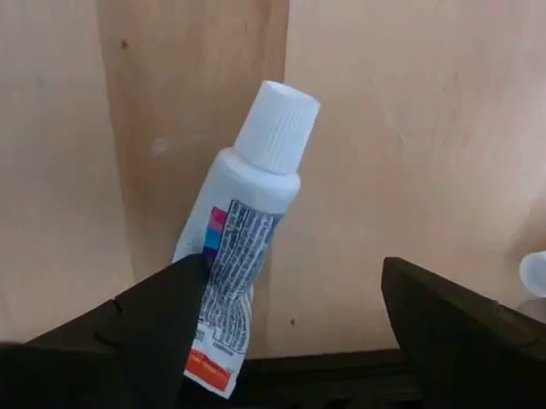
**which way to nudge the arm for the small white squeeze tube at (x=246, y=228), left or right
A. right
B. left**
B.

